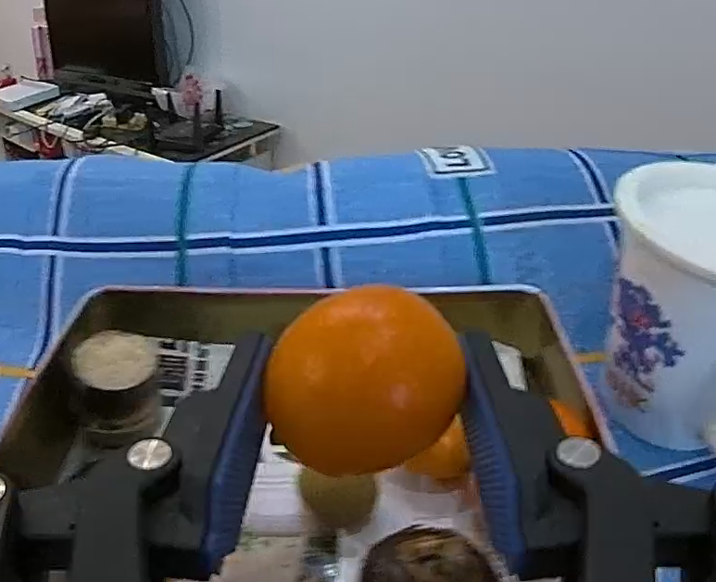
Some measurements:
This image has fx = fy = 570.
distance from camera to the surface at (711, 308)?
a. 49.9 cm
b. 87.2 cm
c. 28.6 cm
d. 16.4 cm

d

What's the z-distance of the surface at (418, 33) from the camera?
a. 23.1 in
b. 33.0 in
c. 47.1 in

c

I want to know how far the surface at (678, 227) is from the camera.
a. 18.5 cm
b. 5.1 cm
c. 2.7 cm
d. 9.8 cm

a

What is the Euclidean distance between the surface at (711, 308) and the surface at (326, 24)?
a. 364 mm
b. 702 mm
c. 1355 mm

c

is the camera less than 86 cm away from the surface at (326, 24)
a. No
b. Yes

a

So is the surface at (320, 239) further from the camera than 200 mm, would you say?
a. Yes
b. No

a

